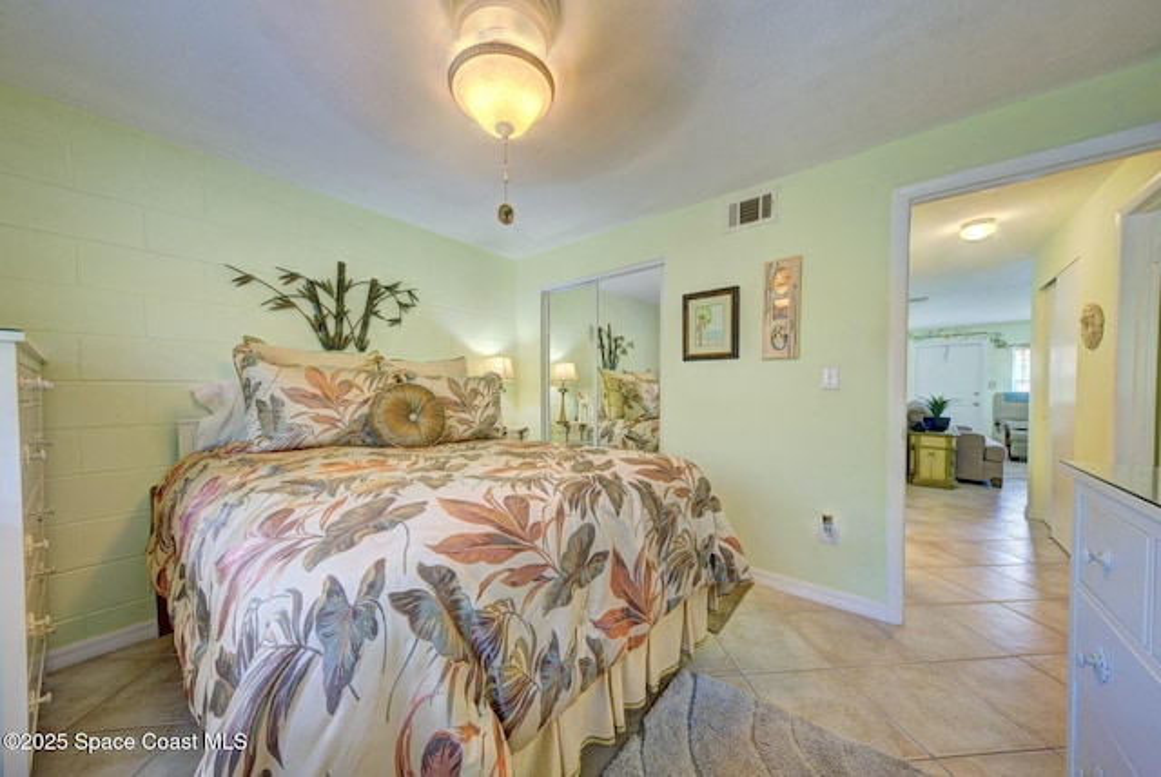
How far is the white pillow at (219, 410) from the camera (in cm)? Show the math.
Edge pixels: (219, 380), (219, 446)
Actual size: about 31.2 cm
Size in the image = 446 - 380 = 66 px
Focal length: about 400 px
Depth = focal length * actual size / size in the image = 400 * 31.2 / 66 = 189.1 cm
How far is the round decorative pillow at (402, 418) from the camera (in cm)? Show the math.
Edge pixels: (368, 415), (445, 415)
Actual size: about 35.7 cm
Size in the image = 445 - 368 = 77 px
Depth = focal length * actual size / size in the image = 400 * 35.7 / 77 = 185.5 cm
